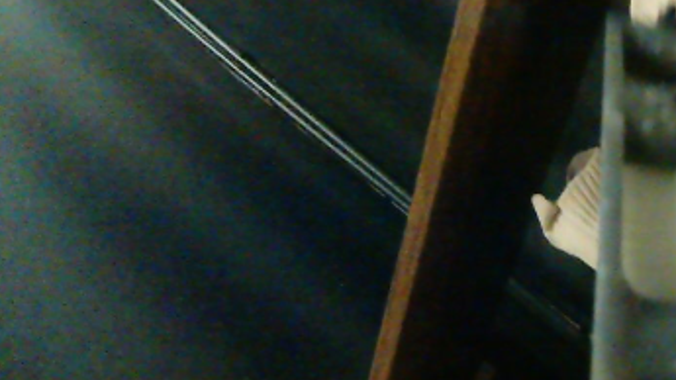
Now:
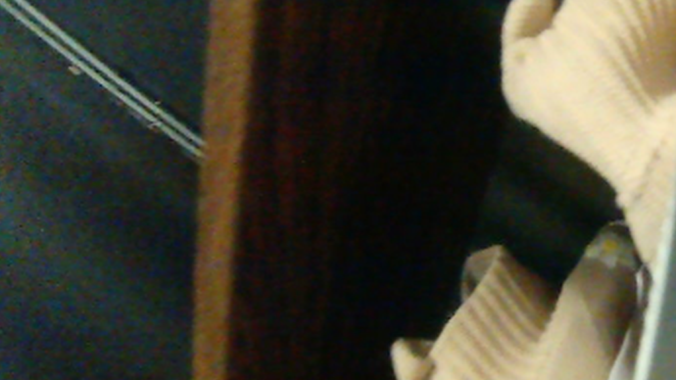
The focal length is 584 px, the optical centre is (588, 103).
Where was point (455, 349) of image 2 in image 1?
[572, 199]
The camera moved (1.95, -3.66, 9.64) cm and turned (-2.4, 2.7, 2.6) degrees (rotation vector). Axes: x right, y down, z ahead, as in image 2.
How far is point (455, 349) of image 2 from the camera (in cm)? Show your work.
Match in image 1: (572, 199)
Lens distortion: small
Corrected for the turn = (572, 199) rotated by (2.4, -2.7, -2.6) degrees = (548, 175)
Disparity in y = 175 - 349 = -174 px
Pixels from centre = 175 - 103 = 72 px
Depth = (focal length * move down - pixels from centre * move ahead) / disparity = (584 * (-3.66) - 72 * 9.64) / (-174) = (-2137.44 - 694.08) / (-174) = -2831.52 / (-174) = 16.3 cm
